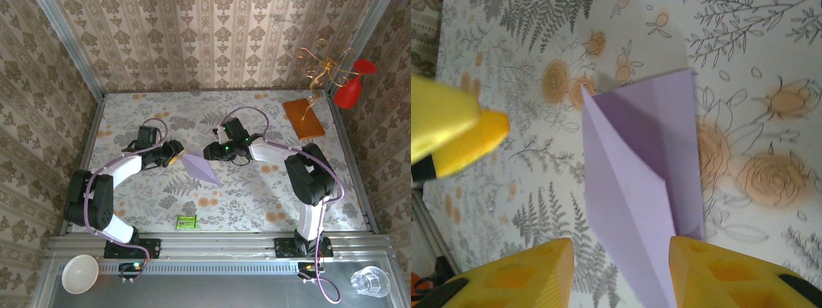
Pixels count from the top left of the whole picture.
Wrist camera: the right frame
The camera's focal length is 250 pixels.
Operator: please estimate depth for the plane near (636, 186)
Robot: Approx. 0.172 m
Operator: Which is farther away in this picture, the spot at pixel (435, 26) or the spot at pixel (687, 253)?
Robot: The spot at pixel (435, 26)
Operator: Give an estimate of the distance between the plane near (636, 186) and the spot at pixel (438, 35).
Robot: Approx. 0.545 m
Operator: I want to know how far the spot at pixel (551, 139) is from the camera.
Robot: Approx. 0.233 m
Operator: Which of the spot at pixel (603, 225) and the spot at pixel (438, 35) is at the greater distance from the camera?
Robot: The spot at pixel (438, 35)
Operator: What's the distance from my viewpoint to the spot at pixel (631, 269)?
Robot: Approx. 0.177 m
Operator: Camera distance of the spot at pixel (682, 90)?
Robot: Approx. 0.151 m
